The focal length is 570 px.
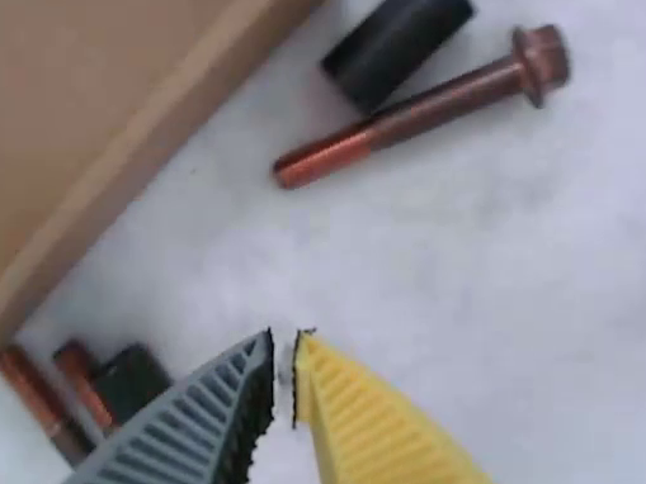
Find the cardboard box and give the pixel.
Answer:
(145, 134)

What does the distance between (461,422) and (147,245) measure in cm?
11.6

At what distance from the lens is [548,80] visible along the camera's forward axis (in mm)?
152

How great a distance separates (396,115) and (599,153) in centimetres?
5.6

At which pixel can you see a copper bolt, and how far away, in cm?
(425, 110), 15.9 cm

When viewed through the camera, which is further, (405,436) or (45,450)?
(45,450)

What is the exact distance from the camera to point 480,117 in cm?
15.9

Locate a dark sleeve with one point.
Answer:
(135, 382)

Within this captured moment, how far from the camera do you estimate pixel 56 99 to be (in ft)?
0.564

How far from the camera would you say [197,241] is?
0.573 ft

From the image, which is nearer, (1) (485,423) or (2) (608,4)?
(2) (608,4)

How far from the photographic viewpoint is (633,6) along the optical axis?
151mm

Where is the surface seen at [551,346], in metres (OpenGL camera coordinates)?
(0.070, -0.032, -0.177)

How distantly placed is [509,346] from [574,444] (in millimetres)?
43

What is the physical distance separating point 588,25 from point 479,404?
0.380ft

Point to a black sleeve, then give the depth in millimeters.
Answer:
(399,33), 153 millimeters

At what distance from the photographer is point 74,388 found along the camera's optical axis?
18.4cm

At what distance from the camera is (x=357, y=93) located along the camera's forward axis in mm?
159

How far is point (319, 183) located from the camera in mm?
166

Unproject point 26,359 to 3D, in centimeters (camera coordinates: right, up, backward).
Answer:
(-9.9, -3.9, -19.0)

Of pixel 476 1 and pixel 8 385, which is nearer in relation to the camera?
pixel 476 1
